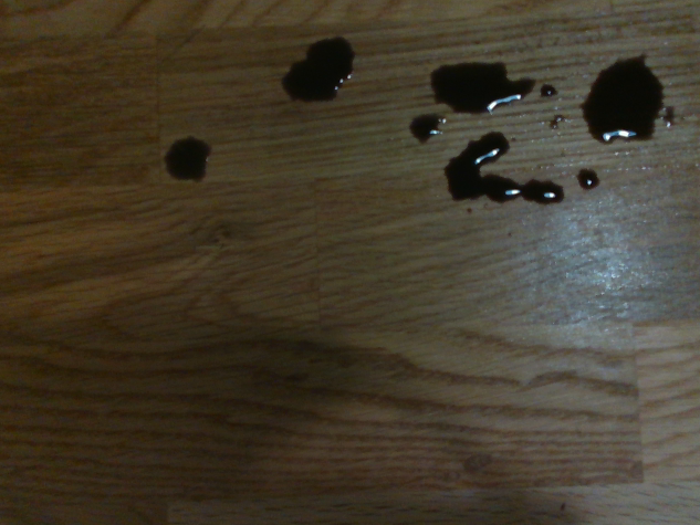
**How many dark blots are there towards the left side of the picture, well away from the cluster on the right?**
Two

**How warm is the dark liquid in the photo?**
Can't tell from a photo

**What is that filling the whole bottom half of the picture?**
A wood-grain surface

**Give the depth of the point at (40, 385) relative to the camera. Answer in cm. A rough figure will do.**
~23cm

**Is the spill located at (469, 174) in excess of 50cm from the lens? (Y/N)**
N

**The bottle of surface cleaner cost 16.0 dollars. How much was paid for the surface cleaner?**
16.0 dollars

